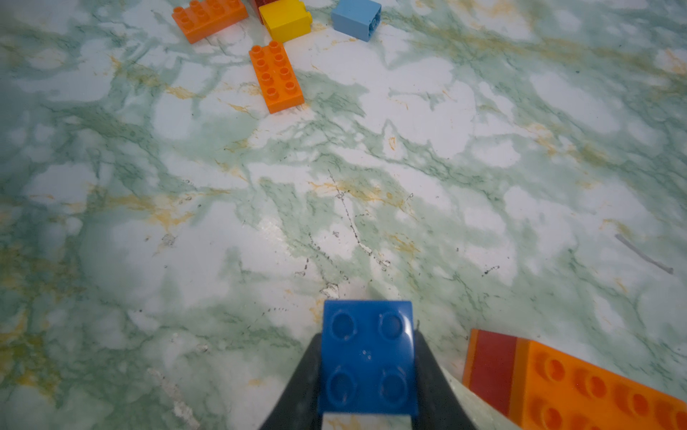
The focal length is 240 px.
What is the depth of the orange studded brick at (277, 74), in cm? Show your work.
Actual size ≈ 3.1 cm
Edges: (258, 81), (292, 70)
Size in pixels = √((292 − 258)² + (81 − 70)²) = 36 px
Distance = focal length × actual size ÷ size in pixels = 240 × 3.1 ÷ 36 = 20.7 cm
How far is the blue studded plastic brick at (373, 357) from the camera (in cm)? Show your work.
Actual size ≈ 3.1 cm
Edges: (322, 357), (414, 358)
Size in pixels = √((414 − 322)² + (358 − 357)²) = 92 px
Distance = focal length × actual size ÷ size in pixels = 240 × 3.1 ÷ 92 = 8.1 cm
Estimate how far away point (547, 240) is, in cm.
18.1
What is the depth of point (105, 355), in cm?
14.6
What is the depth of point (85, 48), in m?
0.228
